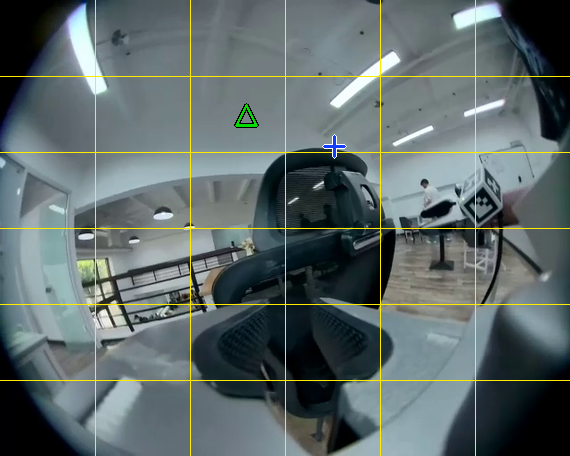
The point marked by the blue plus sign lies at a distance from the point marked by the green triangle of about 2.35 metres.
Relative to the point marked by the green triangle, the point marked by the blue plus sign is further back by 1.12 metres.
